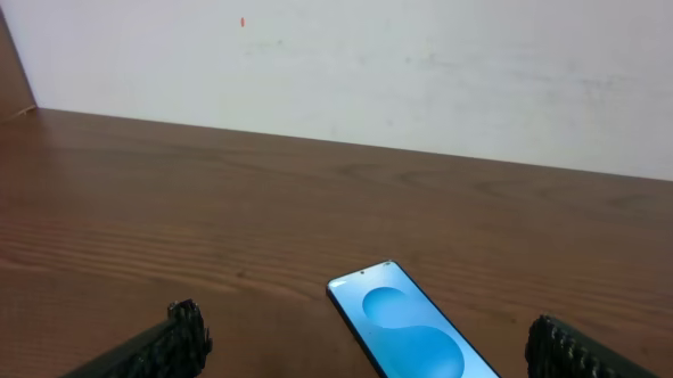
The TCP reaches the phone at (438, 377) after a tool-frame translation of 5.2cm to the right, 15.3cm down and 11.1cm forward.
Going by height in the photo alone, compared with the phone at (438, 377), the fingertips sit higher.
